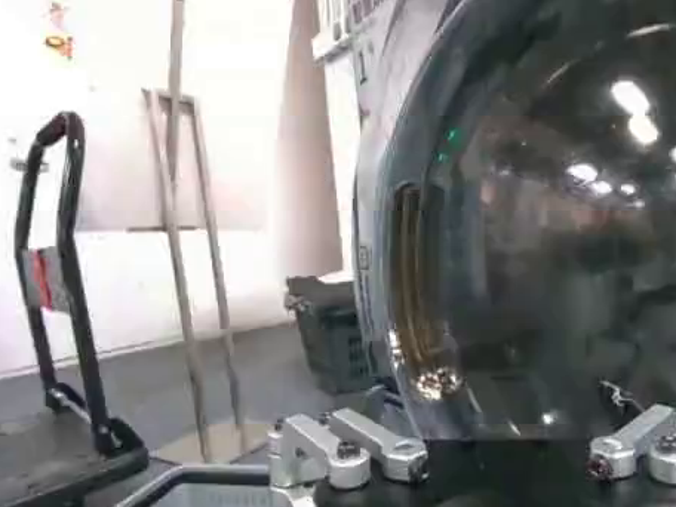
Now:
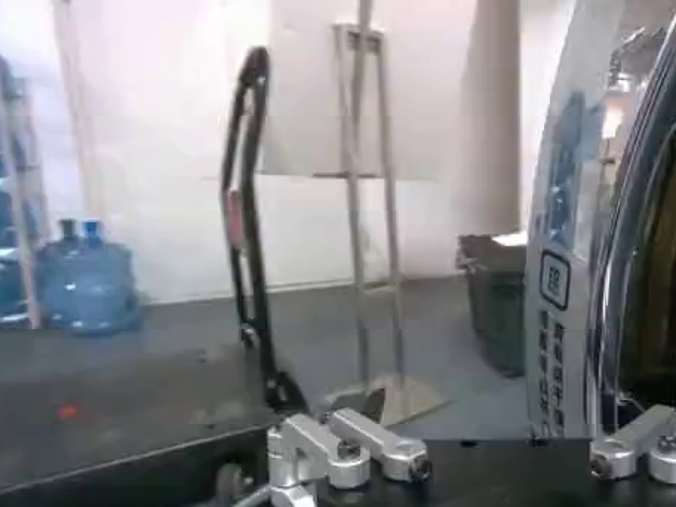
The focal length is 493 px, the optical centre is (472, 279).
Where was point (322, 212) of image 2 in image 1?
[131, 270]
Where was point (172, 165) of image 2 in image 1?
out of view
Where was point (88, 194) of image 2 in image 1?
out of view
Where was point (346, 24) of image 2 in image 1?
[156, 89]
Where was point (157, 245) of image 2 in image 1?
out of view
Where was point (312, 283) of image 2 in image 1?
[123, 348]
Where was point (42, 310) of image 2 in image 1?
out of view
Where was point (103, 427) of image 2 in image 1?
out of view
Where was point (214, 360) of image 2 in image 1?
[15, 432]
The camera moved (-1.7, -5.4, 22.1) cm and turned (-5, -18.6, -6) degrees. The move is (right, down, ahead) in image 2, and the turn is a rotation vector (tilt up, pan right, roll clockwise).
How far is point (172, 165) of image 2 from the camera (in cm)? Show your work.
Same point in image 1: out of view, so can't triangulate
Depth ≈ 261.2 cm
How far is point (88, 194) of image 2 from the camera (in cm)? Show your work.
Same point in image 1: out of view, so can't triangulate
Depth ≈ 249.1 cm
